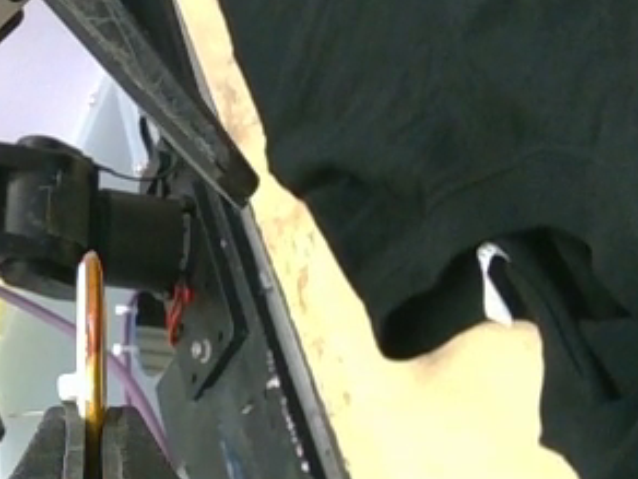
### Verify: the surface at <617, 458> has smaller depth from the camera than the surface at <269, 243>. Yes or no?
yes

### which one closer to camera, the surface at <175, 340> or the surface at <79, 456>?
the surface at <79, 456>

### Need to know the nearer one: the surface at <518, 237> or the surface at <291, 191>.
the surface at <518, 237>

